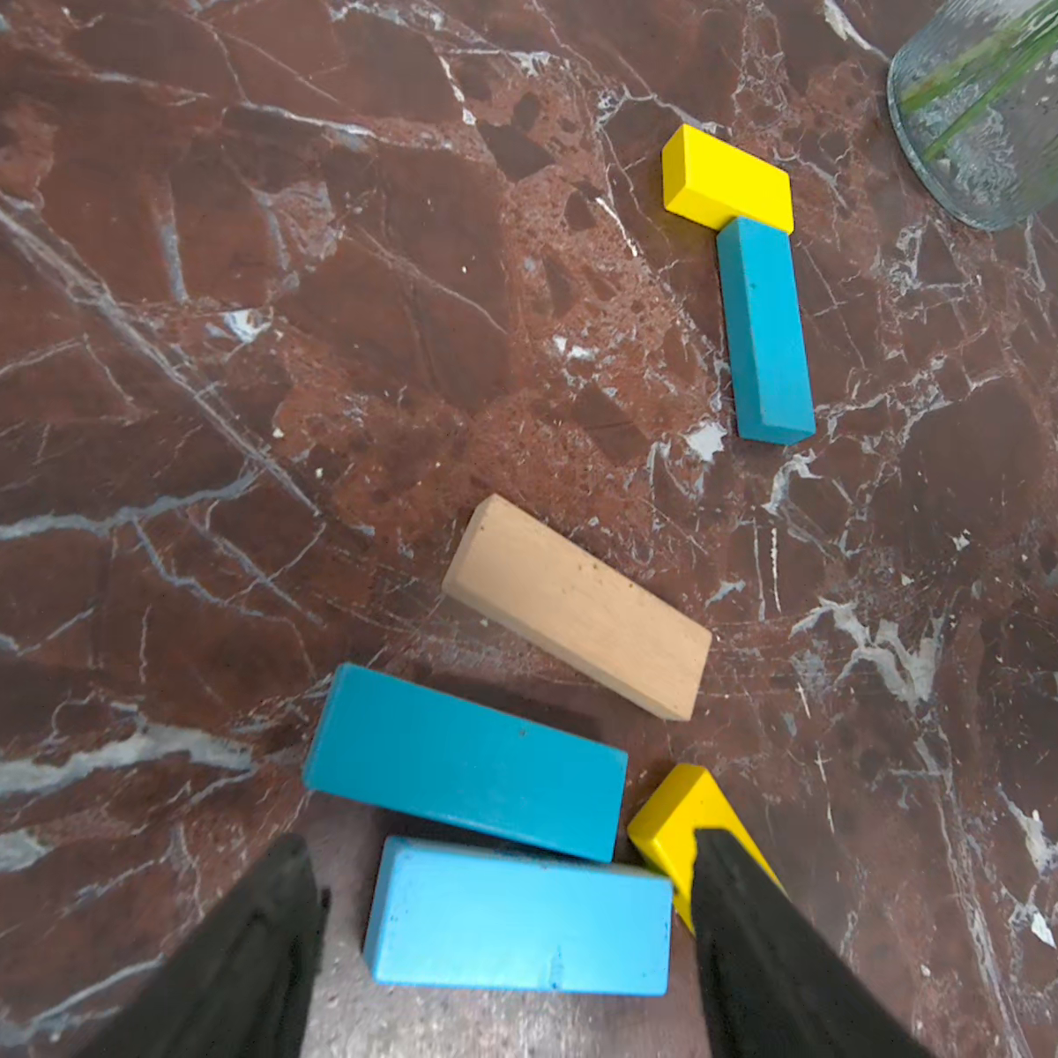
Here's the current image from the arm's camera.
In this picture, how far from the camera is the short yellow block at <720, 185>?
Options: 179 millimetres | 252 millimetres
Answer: 252 millimetres
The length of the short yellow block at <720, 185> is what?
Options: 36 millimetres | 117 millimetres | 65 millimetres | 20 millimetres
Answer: 65 millimetres
